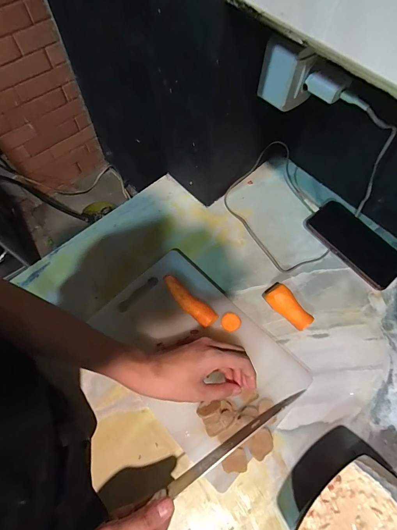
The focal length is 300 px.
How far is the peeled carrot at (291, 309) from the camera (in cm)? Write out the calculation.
Edges: (269, 287), (308, 327)
Actual size ≈ 8.4 cm
Size in pixels = √((308 − 269)² + (327 − 287)²) = 56 px
Distance = focal length × actual size / size in pixels = 300 × 8.4 / 56 = 45.0 cm
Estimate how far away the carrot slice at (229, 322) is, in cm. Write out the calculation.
Edges: (220, 322), (241, 322)
Actual size ≈ 3.1 cm
Size in pixels = 241 − 220 = 21 px
Distance = focal length × actual size / size in pixels = 300 × 3.1 / 21 = 44.3 cm
